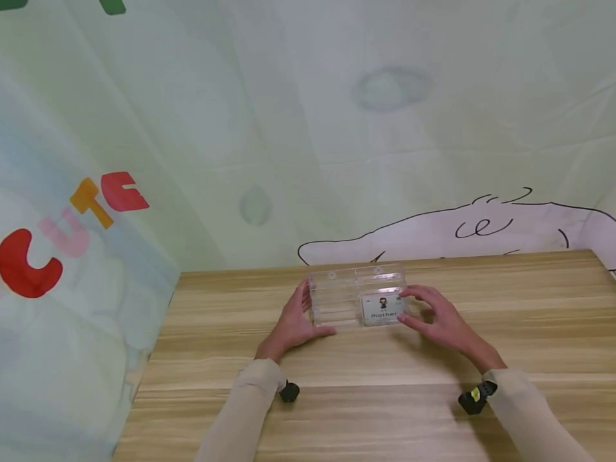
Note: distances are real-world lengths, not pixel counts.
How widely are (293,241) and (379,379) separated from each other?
34.6 cm

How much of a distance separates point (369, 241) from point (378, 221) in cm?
7.4

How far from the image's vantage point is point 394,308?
2.091 ft

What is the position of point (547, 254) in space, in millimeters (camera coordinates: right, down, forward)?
(555, 61, 720)

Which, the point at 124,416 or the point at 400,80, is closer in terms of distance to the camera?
the point at 400,80

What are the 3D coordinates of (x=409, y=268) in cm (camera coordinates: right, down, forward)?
(24.5, 10.1, 75.6)

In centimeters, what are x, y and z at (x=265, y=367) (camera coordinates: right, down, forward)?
(-7.0, 25.1, 51.9)

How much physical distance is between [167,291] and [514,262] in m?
0.810

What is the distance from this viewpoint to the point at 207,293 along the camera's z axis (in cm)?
74.0

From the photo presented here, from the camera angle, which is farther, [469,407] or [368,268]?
[368,268]

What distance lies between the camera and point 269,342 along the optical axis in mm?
579

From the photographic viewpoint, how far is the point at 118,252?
0.600m

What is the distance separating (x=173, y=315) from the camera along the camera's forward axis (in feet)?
2.326

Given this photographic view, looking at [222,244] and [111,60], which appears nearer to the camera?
[111,60]

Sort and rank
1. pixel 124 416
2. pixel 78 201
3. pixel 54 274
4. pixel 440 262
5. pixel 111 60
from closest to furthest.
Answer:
pixel 111 60 → pixel 54 274 → pixel 78 201 → pixel 124 416 → pixel 440 262

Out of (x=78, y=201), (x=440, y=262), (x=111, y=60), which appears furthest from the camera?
(x=440, y=262)

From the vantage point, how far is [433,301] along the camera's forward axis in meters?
0.562

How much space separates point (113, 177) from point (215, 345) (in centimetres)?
41.3

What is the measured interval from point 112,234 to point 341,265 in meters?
0.492

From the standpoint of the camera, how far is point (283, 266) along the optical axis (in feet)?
2.550

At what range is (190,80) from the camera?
425 mm

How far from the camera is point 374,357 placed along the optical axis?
0.606 meters

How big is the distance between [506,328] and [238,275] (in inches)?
23.28
